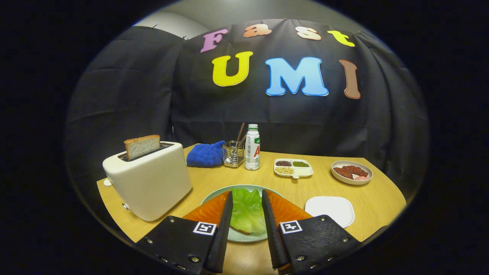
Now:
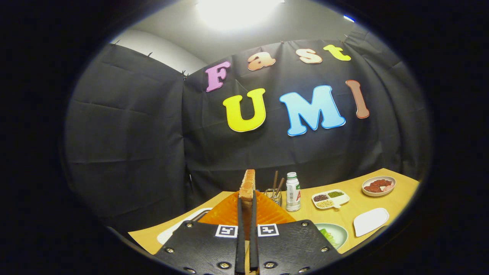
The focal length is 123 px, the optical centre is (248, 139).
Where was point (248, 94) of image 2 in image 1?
[236, 55]
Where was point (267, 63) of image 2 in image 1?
[262, 33]
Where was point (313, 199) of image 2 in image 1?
[275, 163]
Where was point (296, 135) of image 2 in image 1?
[274, 95]
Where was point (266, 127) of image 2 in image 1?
[246, 85]
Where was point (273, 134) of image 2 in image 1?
[252, 92]
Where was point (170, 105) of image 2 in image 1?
[165, 64]
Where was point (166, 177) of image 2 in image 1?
[150, 128]
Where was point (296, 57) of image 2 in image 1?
[294, 32]
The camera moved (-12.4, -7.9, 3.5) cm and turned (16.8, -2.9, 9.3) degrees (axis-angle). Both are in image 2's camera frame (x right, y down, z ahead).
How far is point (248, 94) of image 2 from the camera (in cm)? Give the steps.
In image 1: (236, 55)
Lens distortion: too large to triangulate
Estimated depth ~ 75.3 cm
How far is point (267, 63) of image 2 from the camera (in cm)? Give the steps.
In image 1: (262, 33)
Lens distortion: too large to triangulate
Estimated depth ~ 70.5 cm
